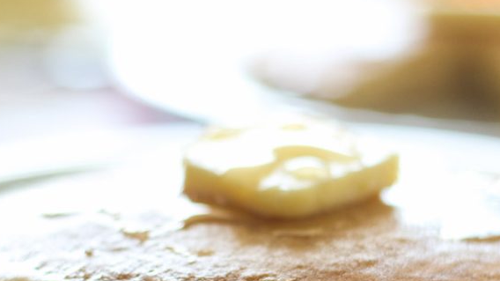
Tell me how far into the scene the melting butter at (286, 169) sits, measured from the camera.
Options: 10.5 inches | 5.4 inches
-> 10.5 inches
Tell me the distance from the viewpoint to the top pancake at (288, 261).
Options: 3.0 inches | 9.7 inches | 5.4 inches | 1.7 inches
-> 9.7 inches
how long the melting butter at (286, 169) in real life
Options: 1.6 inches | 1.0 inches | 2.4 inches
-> 1.6 inches
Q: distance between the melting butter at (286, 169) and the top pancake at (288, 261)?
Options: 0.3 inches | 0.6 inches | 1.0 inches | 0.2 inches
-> 1.0 inches
